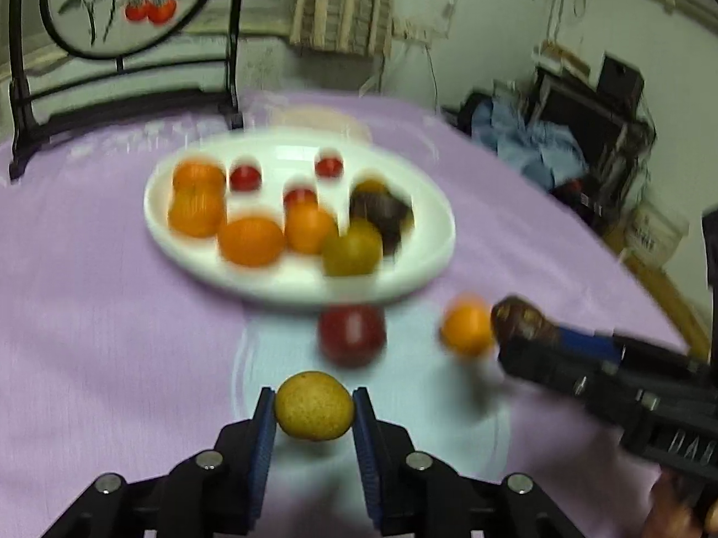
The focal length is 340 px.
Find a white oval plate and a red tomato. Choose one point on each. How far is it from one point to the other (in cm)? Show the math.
White oval plate: at (286, 155), depth ≈ 34.1 cm
Red tomato: at (350, 331), depth ≈ 16.7 cm
Offset in the image plane ≈ 18.5 cm
Depth offset = 34.1 - 16.7 = 17.4 cm
Straight-line distance = √(offset in the image plane² + depth offset²) = √(18.5² + 17.4²) = 25.4 cm
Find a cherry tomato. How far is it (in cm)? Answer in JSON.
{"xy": [329, 167], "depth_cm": 31.2}
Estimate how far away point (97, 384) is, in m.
0.156
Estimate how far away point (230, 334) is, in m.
0.194
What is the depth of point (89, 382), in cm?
15.6
